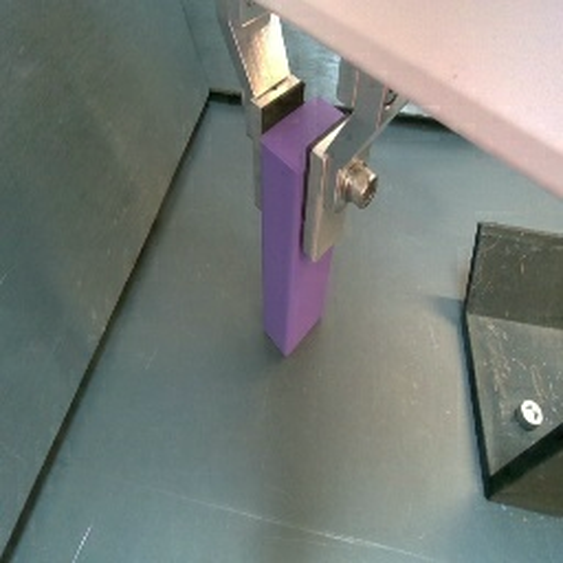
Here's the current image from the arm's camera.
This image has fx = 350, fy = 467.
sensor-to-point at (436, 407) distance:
18.3 centimetres
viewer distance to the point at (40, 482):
16.6 centimetres
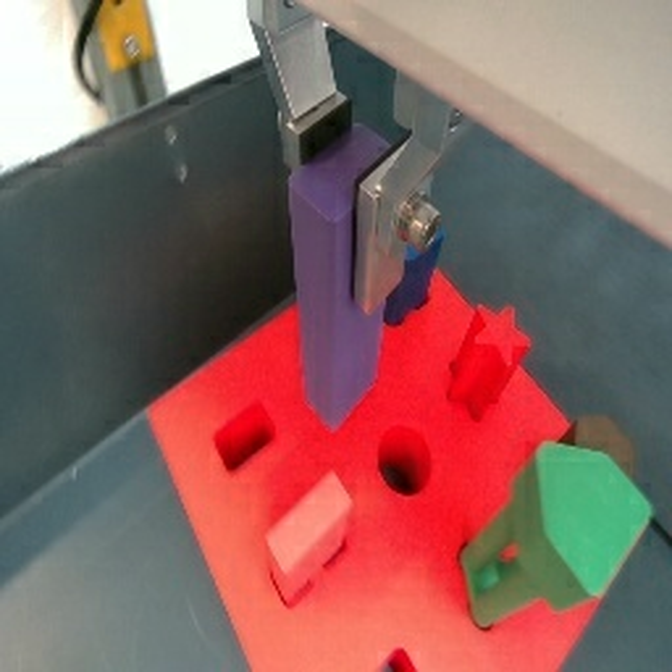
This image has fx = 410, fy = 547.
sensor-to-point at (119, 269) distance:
26.9 centimetres
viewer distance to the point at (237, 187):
30.5 centimetres
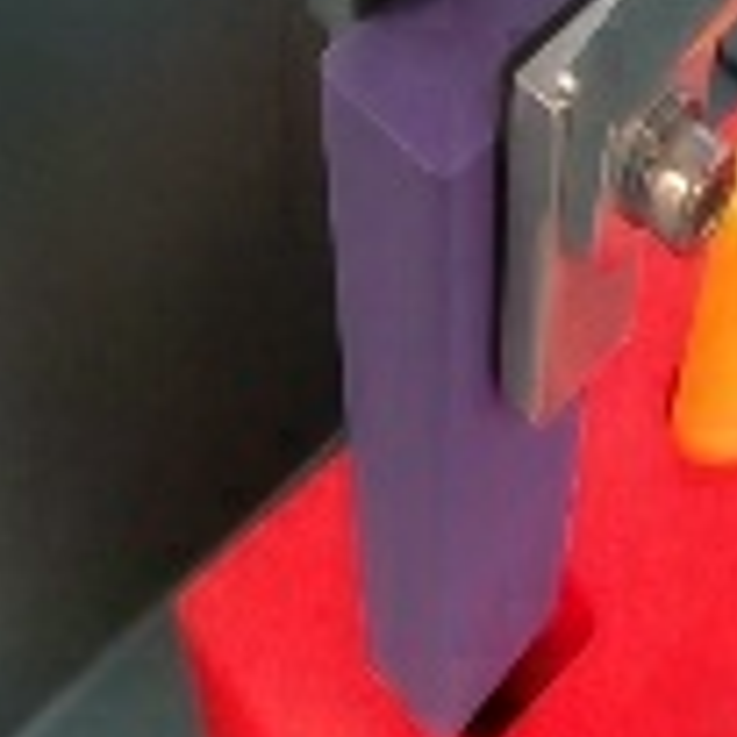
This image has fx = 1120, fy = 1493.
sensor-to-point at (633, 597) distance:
22.6 centimetres
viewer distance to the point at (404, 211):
13.0 centimetres
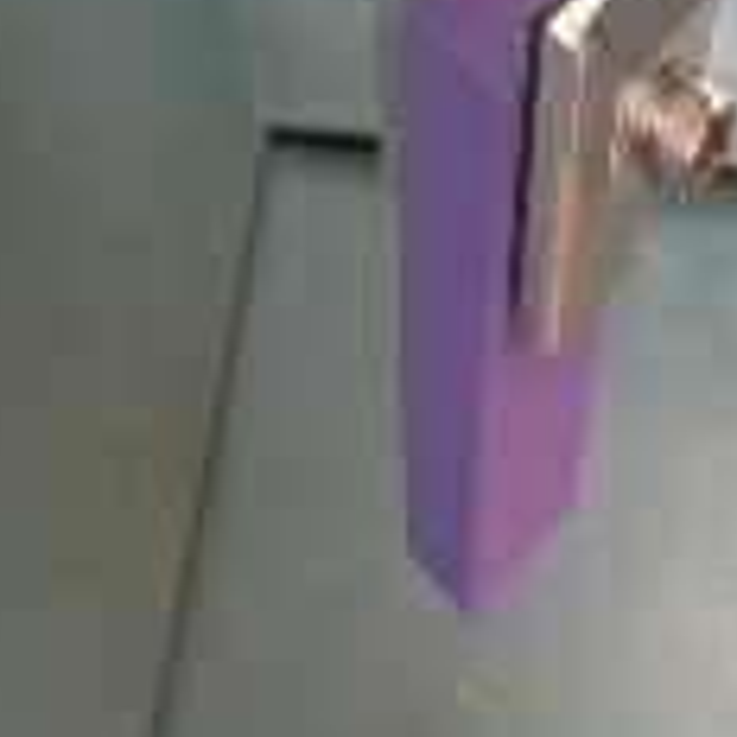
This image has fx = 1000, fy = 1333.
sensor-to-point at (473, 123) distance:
13.1 centimetres
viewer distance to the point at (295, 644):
30.5 centimetres
